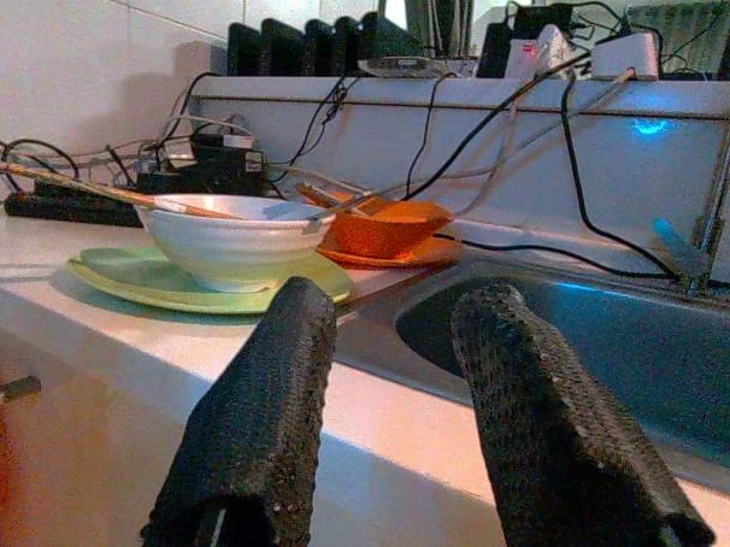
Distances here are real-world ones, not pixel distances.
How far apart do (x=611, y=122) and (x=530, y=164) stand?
0.107 metres

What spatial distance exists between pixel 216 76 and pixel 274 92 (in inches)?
6.02

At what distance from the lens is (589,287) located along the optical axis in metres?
0.562

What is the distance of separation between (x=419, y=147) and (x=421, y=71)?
4.17 inches

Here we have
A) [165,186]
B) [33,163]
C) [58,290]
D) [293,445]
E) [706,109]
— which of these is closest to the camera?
[293,445]

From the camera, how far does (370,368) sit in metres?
0.296

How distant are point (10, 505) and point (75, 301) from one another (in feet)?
0.862

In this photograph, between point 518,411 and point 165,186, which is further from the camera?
point 165,186

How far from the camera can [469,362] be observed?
0.099 metres

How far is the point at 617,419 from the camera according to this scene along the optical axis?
2.49 inches

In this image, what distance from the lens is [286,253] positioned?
1.193 ft

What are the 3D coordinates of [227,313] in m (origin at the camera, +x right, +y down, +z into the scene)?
(-0.097, 0.028, 0.340)

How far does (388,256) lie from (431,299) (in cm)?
10.2

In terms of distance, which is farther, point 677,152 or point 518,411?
point 677,152

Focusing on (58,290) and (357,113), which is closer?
(58,290)

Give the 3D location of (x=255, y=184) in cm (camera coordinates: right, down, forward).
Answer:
(-19.2, -15.6, 84.8)

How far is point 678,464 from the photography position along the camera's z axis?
8.70 inches

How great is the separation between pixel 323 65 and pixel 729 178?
0.648 metres

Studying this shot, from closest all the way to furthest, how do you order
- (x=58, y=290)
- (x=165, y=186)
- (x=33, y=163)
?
(x=58, y=290) < (x=165, y=186) < (x=33, y=163)

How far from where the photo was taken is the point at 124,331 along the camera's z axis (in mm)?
312

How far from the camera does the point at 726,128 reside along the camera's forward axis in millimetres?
508

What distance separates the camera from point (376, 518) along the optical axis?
0.703 feet

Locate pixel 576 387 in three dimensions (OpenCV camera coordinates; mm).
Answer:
(29, 16, 67)
